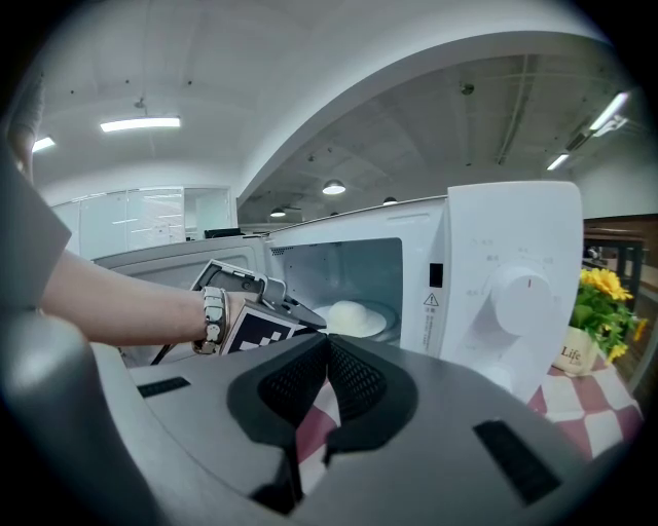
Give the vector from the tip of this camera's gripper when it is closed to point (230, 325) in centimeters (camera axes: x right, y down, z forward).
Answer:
(-8.6, 0.6, 1.8)

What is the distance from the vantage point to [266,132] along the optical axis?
1739mm

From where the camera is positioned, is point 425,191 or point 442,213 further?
point 425,191

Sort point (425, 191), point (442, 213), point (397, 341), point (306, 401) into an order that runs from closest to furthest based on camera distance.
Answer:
point (306, 401) < point (442, 213) < point (397, 341) < point (425, 191)

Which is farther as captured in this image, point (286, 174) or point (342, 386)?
point (286, 174)

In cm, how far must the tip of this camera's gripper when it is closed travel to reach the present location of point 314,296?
34.0

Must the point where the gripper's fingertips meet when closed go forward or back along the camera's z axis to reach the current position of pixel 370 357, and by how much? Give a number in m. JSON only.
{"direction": "back", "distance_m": 0.032}

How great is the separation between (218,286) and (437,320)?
24.9 centimetres

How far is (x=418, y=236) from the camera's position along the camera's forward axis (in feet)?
0.428

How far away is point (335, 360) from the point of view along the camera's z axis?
93 mm

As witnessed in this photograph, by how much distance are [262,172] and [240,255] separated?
2.329m

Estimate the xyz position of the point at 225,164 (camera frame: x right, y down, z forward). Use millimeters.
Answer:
(-2155, -2009, 2536)

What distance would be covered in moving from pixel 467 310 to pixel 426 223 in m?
0.079

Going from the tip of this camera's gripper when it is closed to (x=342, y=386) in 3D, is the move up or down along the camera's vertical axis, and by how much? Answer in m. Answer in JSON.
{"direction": "down", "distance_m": 0.028}

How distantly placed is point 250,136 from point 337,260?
10.392 ft

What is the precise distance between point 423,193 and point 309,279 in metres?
5.185

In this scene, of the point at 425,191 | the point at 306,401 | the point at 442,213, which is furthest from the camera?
the point at 425,191

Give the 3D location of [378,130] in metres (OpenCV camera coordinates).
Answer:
(1.007, -2.730, 2.583)

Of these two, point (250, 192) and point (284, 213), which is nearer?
point (250, 192)

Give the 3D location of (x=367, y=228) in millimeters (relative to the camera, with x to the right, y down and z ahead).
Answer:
(41, -37, 165)

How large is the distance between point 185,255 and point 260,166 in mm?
2309

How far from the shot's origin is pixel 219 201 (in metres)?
2.784

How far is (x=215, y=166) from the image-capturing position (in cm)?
242.6

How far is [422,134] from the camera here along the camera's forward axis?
253.9 centimetres

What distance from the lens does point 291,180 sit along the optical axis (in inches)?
170.13

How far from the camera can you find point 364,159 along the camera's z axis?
3656mm

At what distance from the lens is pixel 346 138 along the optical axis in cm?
280.0
